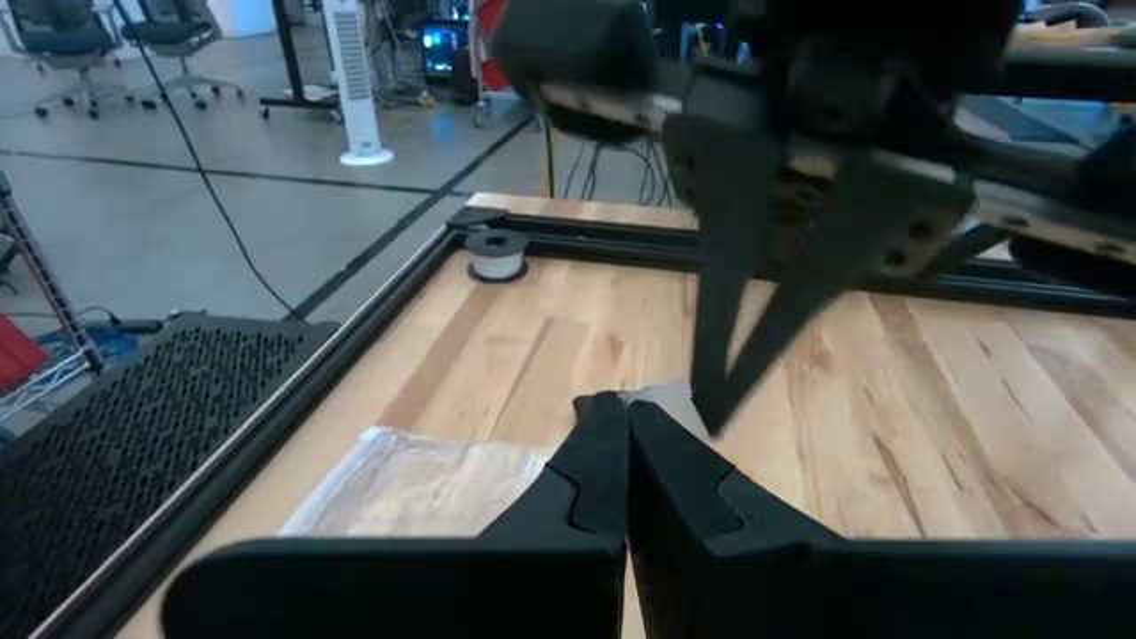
A grasp on the small spool requires a jaw opening of about 5 centimeters.
